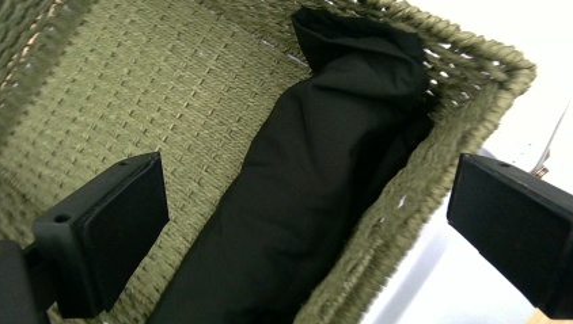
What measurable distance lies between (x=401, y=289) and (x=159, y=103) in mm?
264

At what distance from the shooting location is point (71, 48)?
0.969 feet

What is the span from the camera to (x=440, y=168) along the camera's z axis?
0.468ft

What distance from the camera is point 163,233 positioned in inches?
10.36

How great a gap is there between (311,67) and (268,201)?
0.107 meters

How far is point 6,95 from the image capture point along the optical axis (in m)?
0.301

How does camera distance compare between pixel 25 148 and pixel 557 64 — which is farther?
pixel 25 148

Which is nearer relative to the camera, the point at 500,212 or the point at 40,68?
the point at 500,212

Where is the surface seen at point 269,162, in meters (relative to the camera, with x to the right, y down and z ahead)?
(-0.012, 0.000, 0.206)

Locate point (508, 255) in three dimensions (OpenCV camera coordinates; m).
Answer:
(0.056, 0.024, 0.073)

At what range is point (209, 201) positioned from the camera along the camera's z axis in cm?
26.0

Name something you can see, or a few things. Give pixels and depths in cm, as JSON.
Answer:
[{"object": "basket wall", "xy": [135, 87], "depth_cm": 28.1}, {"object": "black cloth", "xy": [325, 156], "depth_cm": 19.1}]

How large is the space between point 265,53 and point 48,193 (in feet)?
0.832

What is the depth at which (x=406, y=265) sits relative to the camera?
0.747 feet

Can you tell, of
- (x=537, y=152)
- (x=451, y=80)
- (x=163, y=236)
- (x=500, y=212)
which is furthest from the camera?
(x=163, y=236)

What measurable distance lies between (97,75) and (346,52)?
0.809 feet

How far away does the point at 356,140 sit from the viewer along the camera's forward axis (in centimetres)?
18.8

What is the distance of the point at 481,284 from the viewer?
21.8 centimetres
